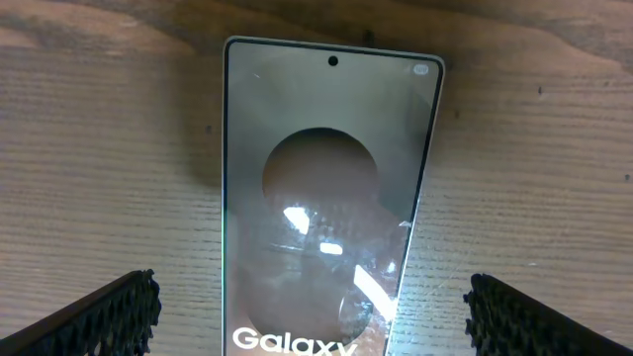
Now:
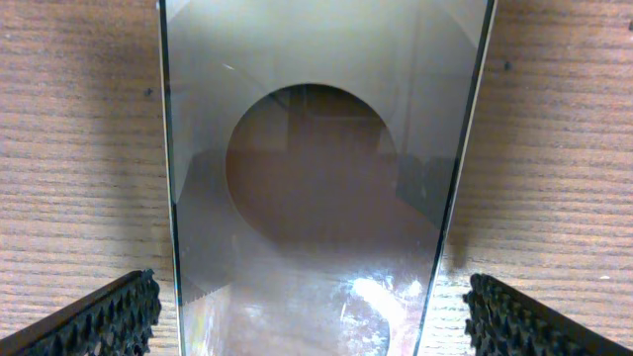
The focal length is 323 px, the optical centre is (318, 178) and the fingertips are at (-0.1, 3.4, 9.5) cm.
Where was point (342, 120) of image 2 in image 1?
[343, 151]
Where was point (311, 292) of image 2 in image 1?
[317, 270]
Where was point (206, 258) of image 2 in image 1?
[244, 243]
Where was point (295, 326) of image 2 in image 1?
[305, 295]
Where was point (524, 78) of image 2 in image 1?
[469, 123]
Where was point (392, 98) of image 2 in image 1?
[376, 138]
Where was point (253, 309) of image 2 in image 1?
[275, 280]
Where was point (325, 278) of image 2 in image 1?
[328, 258]
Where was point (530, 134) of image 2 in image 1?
[475, 161]
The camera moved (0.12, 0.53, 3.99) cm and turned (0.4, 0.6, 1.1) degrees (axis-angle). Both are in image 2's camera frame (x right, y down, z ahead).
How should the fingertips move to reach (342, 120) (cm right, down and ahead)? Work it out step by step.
Same point in image 1: (343, 151)
Lens distortion: small
Corrected for the turn = (343, 151) rotated by (-0.4, -0.6, -1.1) degrees = (339, 153)
Parallax in y = 153 - 120 = 33 px
Pixels from centre = 153 - 178 = -25 px
Depth = (focal length * move down - pixels from centre * move ahead) / parallax = (323 * 0.53 - (-25) * 3.99) / 33 = (171.19 - (-99.75)) / 33 = 270.94 / 33 = 8.2 cm
Right of the camera = (x - centre x) * depth / focal length = (342 - 318) * 8.2 / 323 = 0.6 cm
Down from the camera = (y - centre y) * depth / focal length = (120 - 178) * 8.2 / 323 = -1.5 cm
From the fingertips = (right, down, depth) - fingertips = (0.6, -1.5, 8.2) - (-0.1, 3.4, 9.5) = (0.7, -4.9, -1.3) cm
Between the fingers? no
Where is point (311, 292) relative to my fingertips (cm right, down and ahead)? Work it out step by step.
Same point in image 1: (317, 270)
Lens distortion: small
Corrected for the turn = (317, 270) rotated by (-0.4, -0.6, -1.1) degrees = (315, 272)
Parallax in y = 272 - 292 = -20 px
Pixels from centre = 272 - 178 = 94 px
Depth = (focal length * move down - pixels from centre * move ahead) / parallax = (323 * 0.53 - 94 * 3.99) / (-20) = (171.19 - 375.06) / (-20) = -203.87 / (-20) = 10.2 cm
Right of the camera = (x - centre x) * depth / focal length = (311 - 318) * 10.2 / 323 = -0.2 cm
Down from the camera = (y - centre y) * depth / focal length = (292 - 178) * 10.2 / 323 = 3.6 cm
From the fingertips = (right, down, depth) - fingertips = (-0.2, 3.6, 10.2) - (-0.1, 3.4, 9.5) = (-0.1, 0.2, 0.7) cm
Between the fingers? yes
